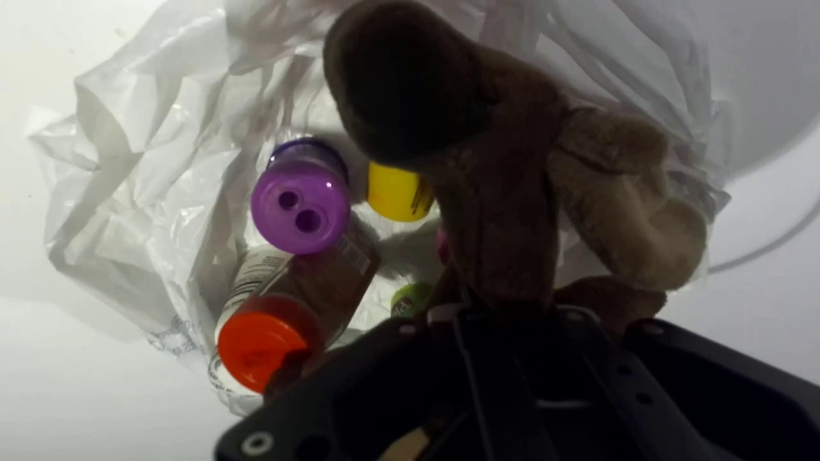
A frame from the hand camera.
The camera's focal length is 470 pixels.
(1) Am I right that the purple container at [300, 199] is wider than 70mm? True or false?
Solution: False.
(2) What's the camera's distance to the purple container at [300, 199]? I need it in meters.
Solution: The purple container at [300, 199] sits about 0.214m away.
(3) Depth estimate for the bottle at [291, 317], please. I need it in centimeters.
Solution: 19.3cm, roughly.
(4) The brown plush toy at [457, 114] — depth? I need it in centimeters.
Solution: It's roughly 10.4cm from the lens.
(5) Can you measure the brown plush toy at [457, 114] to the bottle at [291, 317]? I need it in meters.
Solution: 0.123m
